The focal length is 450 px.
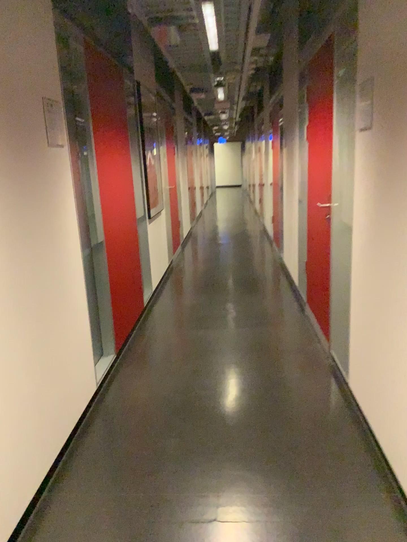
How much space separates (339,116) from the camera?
2.55 meters

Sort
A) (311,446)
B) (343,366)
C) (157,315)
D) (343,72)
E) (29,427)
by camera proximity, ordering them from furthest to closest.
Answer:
(157,315) → (343,366) → (343,72) → (311,446) → (29,427)

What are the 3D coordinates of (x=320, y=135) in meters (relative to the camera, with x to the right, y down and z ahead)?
(0.84, -0.92, 3.21)

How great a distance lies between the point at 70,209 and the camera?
2.42m

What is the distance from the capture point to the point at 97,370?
9.27 ft

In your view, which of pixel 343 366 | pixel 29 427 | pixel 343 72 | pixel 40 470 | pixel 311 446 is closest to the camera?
pixel 29 427

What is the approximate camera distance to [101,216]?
3.15 meters

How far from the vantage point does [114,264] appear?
3.30 m

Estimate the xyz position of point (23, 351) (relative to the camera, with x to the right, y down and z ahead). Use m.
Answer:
(-0.71, 0.34, 1.80)

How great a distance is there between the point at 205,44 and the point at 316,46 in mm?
903

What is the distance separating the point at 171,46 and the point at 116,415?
114 inches

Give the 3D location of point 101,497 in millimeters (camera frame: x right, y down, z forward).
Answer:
(-432, 997, 1932)

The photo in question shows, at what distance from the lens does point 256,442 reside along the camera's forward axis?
2.25m

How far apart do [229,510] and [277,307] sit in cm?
258

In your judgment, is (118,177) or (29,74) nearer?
(29,74)

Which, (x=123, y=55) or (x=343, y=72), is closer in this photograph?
(x=343, y=72)

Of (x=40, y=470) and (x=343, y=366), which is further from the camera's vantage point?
(x=343, y=366)

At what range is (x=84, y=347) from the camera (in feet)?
8.40

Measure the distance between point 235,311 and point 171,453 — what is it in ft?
6.98

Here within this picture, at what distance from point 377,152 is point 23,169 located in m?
1.48

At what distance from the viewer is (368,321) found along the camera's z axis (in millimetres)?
2104

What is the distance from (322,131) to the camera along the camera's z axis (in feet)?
10.4

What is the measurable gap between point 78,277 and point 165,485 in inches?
45.2
